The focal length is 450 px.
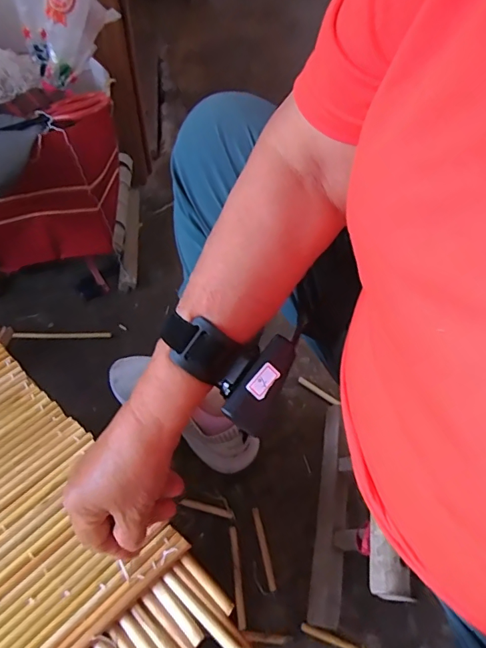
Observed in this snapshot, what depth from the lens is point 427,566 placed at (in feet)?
0.907

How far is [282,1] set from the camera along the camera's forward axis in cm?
183.6

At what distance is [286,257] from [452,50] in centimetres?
17.1

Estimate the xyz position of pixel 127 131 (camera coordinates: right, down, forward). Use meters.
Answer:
(-0.248, -0.418, 0.960)

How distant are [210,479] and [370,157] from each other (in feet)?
1.830

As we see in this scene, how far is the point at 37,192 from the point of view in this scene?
25.01 inches

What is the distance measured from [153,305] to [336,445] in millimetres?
398

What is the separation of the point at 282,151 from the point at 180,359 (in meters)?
0.156

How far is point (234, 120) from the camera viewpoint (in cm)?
43.1

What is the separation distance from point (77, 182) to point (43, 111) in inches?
4.11

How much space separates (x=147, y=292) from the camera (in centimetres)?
85.0

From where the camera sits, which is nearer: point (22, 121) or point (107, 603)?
point (107, 603)

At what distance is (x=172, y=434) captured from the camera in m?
0.323

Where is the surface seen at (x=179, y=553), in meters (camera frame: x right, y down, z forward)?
(-0.050, 0.184, 0.392)

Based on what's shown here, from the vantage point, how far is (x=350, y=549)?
23.56 inches

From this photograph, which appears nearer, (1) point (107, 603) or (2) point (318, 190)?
(2) point (318, 190)

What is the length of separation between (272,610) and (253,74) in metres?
1.775

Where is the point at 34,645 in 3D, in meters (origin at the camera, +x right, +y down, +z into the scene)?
(-0.148, 0.228, 0.360)

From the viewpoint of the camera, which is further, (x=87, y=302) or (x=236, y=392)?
(x=87, y=302)

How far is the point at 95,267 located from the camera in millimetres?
868

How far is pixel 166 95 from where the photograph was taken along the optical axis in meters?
1.393

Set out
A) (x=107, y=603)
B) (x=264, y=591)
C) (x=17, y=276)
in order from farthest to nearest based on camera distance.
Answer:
(x=17, y=276) > (x=264, y=591) > (x=107, y=603)

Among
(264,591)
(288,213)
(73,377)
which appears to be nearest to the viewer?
(288,213)
